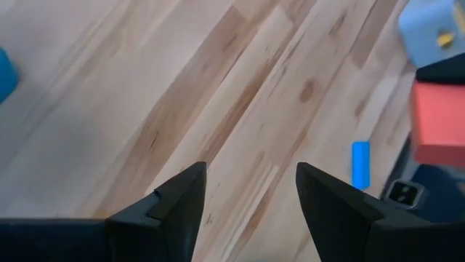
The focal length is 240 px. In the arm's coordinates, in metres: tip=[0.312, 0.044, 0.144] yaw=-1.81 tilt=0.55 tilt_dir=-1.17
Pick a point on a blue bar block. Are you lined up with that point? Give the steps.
Blue bar block: at (360, 146)
Spot straight below the gripper: (178, 146)
Gap right in the image ≈ 0.288 m
Gap up in the image ≈ -0.012 m
Image right, in the arm's axes = (cos(yaw), sin(yaw)) = (cos(-1.81), sin(-1.81)) = (-0.237, -0.972)
Image up, in the arm's axes = (-sin(yaw), cos(yaw)) = (0.972, -0.237)
Move = gap right × image right + gap up × image up = 0.288 × (-0.237, -0.972) + (-0.012) × (0.972, -0.237) = (-0.080, -0.277) m
Target = tip + move = (0.312, 0.044) + (-0.080, -0.277) = (0.232, -0.233) m
Length of the move = √((-0.080)² + (-0.277)²) = 0.288 m
Lined up (within 0.02 m)? 0.288 ≥ 0.02, so no
